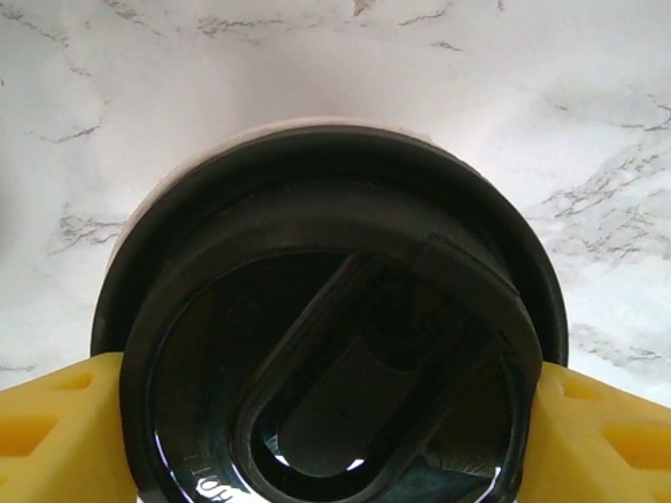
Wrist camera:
How far away from the viewer does pixel <655, 145> sit? Answer: 21.0 cm.
For the log: distance between pixel <401, 124> and pixel <655, 145>? Answer: 10.3 cm.
how far away is pixel <538, 495> from the camera in this shot Answer: 8.5 cm.
distance from pixel <185, 315> to pixel <393, 224>? Answer: 3.4 cm.
How far back from the lens is pixel <259, 201>? Answer: 8.3 cm.
Is pixel <401, 124> nearer to the camera than pixel <255, 333>, or the other way round? Answer: Pixel <255, 333>.
